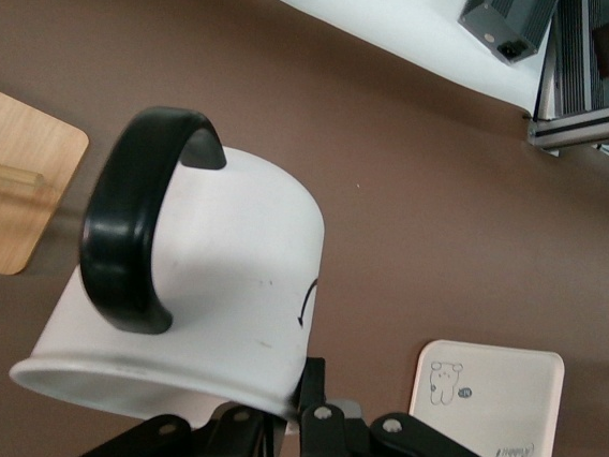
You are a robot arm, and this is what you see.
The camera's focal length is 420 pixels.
- the cup at [233, 276] further than 26 cm from cam
[A] Yes
[B] No
- [B] No
- Give me the direct distance from the surface at [75, 208] to the cup at [233, 276].
[A] 39 cm
[B] 77 cm
- [A] 39 cm
- Please give distance of the surface at [566, 455] from the surface at [507, 31].
[A] 73 cm
[B] 44 cm
- [A] 73 cm
- Estimate how far from the lens the surface at [75, 208] is.
[A] 67 cm
[B] 45 cm
- [B] 45 cm
- How much more depth does the surface at [566, 455] have than the surface at [399, 364]?
[A] 13 cm
[B] 19 cm
[C] 30 cm
[D] 46 cm
- [A] 13 cm
- Is it the surface at [348, 179] or the surface at [489, 444] that's closer to the camera?
[A] the surface at [489, 444]
[B] the surface at [348, 179]
- [B] the surface at [348, 179]
- How far is the surface at [314, 97] from the surface at [399, 364]?
[A] 39 cm
[B] 21 cm
- [A] 39 cm
